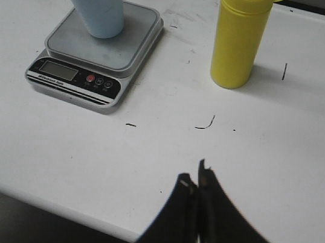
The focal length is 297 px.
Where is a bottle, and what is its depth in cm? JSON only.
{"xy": [239, 32], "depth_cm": 36.5}
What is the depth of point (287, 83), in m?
0.48
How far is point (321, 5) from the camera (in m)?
0.56
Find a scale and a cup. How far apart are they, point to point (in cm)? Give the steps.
Scale: pixel (96, 48), depth ≈ 44.9 cm
Cup: pixel (96, 3), depth ≈ 38.9 cm
Offset across the image ≈ 5.0 cm
Depth offset = 44.9 - 38.9 = 6.0 cm
Straight-line distance = sqrt(offset across the image^2 + depth offset^2) = sqrt(5.0^2 + 6.0^2) = 7.8 cm
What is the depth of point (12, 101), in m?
0.43
